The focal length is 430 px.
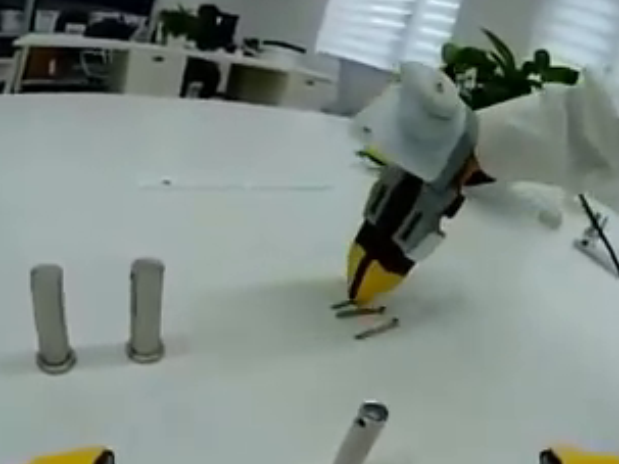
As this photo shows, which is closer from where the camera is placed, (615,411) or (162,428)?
(162,428)

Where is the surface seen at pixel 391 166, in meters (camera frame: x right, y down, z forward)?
(0.068, -0.055, 0.356)

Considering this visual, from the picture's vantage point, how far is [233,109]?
1.066 metres

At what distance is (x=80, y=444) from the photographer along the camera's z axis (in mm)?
181

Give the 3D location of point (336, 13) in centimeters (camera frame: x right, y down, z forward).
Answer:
(24.7, -214.8, 385.8)

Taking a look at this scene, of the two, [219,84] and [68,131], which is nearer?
[68,131]

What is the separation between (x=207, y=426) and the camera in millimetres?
219

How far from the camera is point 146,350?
0.817ft

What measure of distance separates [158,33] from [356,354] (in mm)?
3407

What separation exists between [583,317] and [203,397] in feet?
1.615

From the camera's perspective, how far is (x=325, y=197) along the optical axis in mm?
616

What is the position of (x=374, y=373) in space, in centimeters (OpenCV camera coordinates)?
(4.7, 10.1, 29.8)

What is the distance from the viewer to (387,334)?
1.138 ft

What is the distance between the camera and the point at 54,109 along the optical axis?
28.78 inches

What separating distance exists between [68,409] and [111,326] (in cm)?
7.9

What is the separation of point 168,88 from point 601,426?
9.557 ft

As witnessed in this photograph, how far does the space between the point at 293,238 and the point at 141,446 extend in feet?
0.979

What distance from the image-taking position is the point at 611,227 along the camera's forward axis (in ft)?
3.870

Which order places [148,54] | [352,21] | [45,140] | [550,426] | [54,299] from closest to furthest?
[54,299]
[550,426]
[45,140]
[148,54]
[352,21]

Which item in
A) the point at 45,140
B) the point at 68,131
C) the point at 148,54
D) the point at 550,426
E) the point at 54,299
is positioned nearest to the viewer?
the point at 54,299

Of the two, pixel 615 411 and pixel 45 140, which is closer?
pixel 615 411

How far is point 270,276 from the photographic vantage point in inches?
15.03

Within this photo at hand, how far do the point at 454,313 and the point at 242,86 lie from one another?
3585mm
